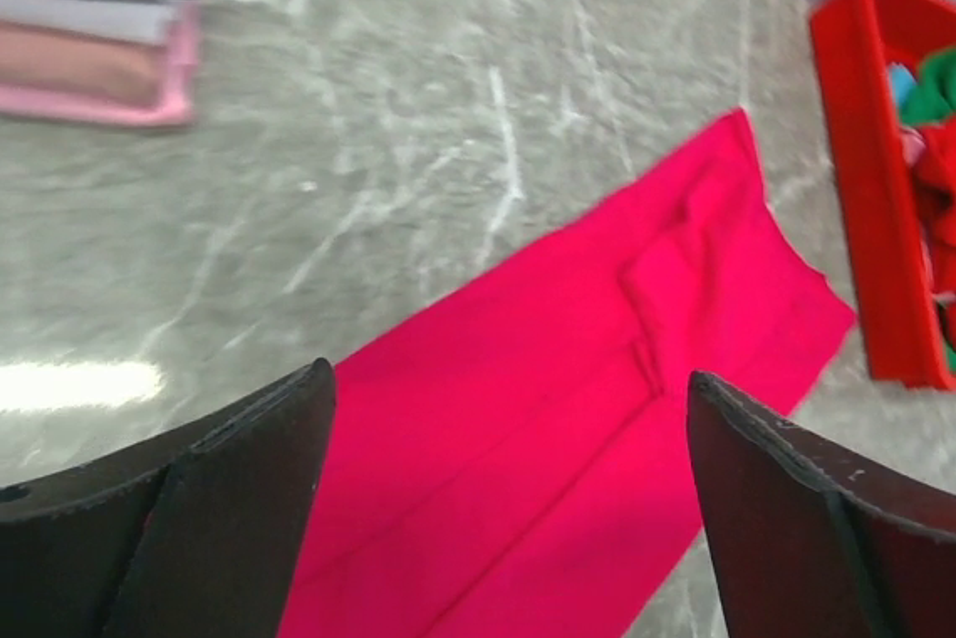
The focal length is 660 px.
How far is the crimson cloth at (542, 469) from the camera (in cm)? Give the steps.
Actual span ~ 25.0 cm
Edges: (437, 304), (634, 613)
Span in the image = sqrt((634 - 437)**2 + (613 - 304)**2) = 366 px
Depth = focal length * actual span / span in the image = 660 * 25.0 / 366 = 45.1 cm
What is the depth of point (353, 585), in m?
0.359
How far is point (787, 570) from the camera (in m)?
0.089
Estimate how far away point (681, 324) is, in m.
0.518
